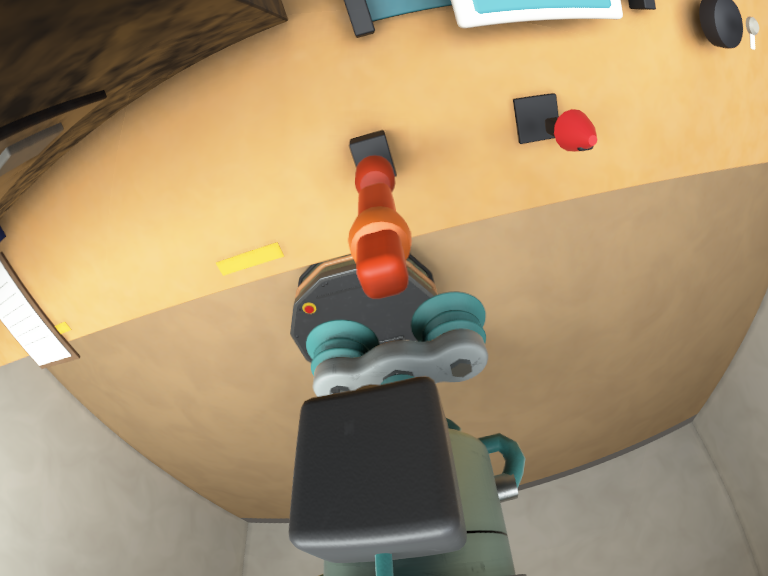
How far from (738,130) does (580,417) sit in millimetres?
2504

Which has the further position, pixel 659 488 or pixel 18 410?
pixel 659 488

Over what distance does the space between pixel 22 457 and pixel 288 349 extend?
7.212ft

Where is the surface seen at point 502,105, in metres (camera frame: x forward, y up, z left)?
(0.351, 0.207, -0.134)

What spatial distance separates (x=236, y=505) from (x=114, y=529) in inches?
59.75

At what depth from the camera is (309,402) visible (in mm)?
76

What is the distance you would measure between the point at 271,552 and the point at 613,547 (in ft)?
12.234

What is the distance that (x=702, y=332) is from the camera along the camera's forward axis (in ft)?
6.118

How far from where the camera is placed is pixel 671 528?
84.81 inches

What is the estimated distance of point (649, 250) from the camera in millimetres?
1415

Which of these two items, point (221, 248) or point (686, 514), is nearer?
point (221, 248)

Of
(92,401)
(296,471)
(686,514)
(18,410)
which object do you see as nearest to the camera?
(296,471)

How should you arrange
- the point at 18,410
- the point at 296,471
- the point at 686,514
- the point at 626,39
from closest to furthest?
the point at 296,471
the point at 626,39
the point at 18,410
the point at 686,514

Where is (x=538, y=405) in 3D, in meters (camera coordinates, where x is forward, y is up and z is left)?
(2.120, -0.780, -1.026)

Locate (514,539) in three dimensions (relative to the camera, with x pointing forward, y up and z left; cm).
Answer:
(277.4, -252.3, -130.9)

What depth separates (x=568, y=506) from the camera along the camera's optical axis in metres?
2.844

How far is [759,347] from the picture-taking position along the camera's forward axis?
71.24 inches

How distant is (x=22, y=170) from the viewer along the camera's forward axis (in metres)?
0.198

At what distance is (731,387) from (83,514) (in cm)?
578.9

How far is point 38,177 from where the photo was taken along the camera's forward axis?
1.092 feet

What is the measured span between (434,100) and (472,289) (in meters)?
1.217

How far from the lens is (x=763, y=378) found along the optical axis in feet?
5.740
